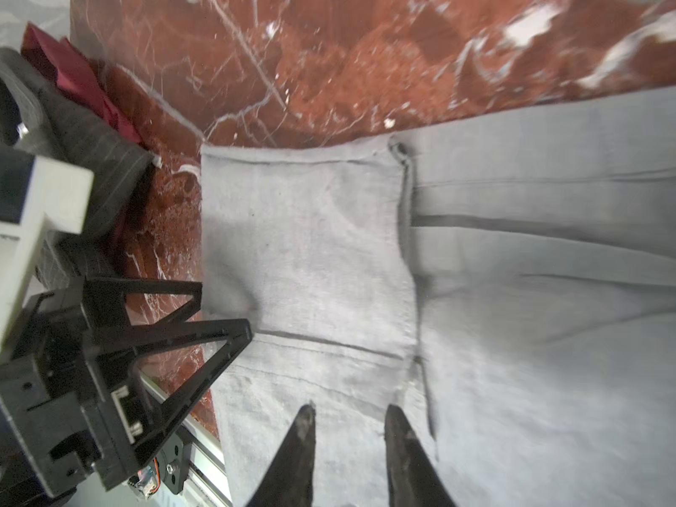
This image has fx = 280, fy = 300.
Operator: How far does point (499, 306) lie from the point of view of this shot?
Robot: 13.8 centimetres
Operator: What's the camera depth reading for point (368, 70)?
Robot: 18.0 centimetres
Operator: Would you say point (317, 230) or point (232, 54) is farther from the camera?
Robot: point (232, 54)
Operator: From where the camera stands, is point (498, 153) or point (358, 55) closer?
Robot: point (498, 153)
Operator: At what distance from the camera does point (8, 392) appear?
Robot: 11.6 centimetres
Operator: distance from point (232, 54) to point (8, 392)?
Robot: 24.4 centimetres
